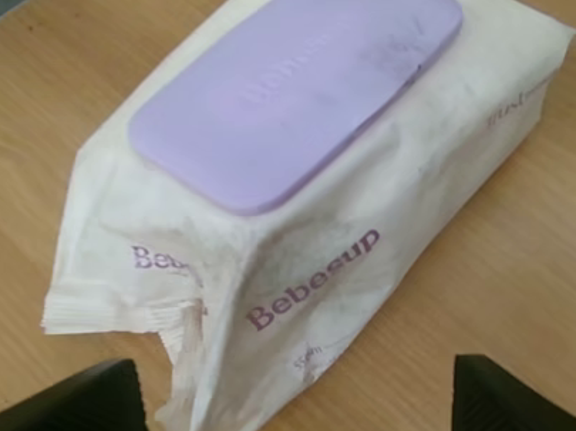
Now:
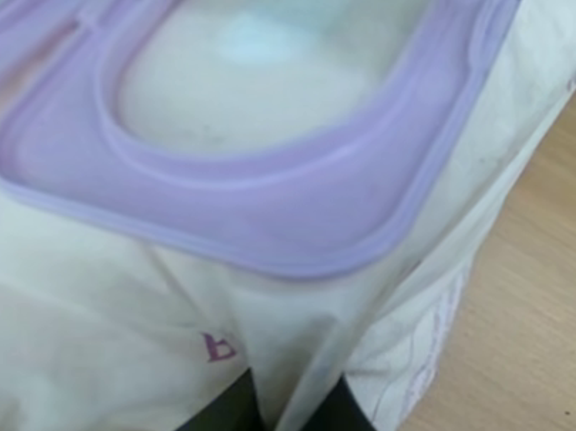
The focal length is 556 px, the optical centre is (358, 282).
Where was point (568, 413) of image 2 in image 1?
[487, 329]
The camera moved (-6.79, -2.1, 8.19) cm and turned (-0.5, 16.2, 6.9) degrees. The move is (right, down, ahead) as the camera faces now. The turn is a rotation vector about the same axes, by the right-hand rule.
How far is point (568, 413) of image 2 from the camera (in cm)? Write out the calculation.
In image 1: (487, 329)
Lens distortion: small
Corrected for the turn = (487, 329) rotated by (0.5, -16.2, -6.9) degrees = (332, 317)
Shift in x = 332 - 568 = -236 px
Pixels from centre = 332 - 358 = -26 px
Depth = (focal length · move right - pixels from centre · move ahead) / shift = (556 · (-6.79) - (-26) · 8.19) / (-236) = (-3775.24 - (-212.94)) / (-236) = -3562.3 / (-236) = 15.1 cm
